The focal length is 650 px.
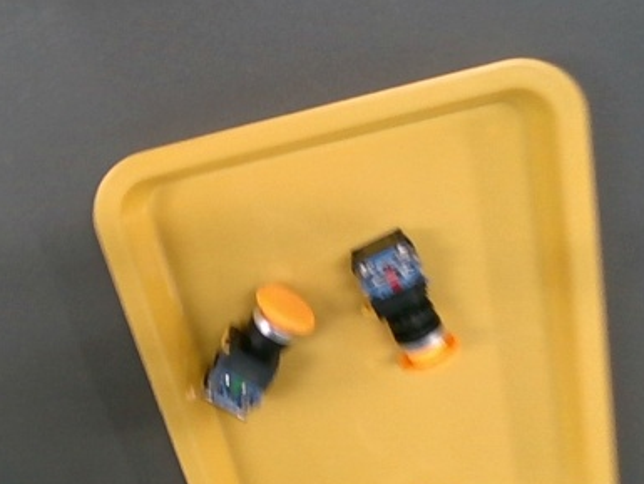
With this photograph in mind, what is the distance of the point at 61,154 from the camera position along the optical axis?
1.230 feet

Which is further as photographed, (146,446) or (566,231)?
(146,446)

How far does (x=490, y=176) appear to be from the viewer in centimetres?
38.4

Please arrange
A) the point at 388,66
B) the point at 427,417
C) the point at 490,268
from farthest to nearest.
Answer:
the point at 427,417 > the point at 490,268 > the point at 388,66

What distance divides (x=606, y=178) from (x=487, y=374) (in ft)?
0.45

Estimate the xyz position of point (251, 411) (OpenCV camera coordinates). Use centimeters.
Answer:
(-4.7, 11.4, 42.6)

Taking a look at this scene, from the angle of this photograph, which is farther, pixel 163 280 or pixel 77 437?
pixel 77 437

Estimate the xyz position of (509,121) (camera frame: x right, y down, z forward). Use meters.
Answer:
(0.102, -0.066, 0.375)

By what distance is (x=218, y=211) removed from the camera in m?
0.39

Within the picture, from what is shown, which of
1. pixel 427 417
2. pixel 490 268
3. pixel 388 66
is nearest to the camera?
pixel 388 66

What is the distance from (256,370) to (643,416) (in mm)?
255

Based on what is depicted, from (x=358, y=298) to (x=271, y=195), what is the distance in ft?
0.28

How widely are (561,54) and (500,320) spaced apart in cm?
15.6

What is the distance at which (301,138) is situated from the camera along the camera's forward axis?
0.35 m

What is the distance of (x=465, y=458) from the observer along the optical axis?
17.35 inches

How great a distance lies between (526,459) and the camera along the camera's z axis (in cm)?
44.2

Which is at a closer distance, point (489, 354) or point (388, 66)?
point (388, 66)

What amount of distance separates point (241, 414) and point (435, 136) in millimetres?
200

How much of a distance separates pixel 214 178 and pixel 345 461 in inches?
8.36

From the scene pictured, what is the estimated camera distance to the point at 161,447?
17.14 inches

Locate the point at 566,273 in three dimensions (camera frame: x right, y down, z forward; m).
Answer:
(0.137, 0.019, 0.383)

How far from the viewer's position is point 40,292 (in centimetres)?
40.0

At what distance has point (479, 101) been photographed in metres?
0.36
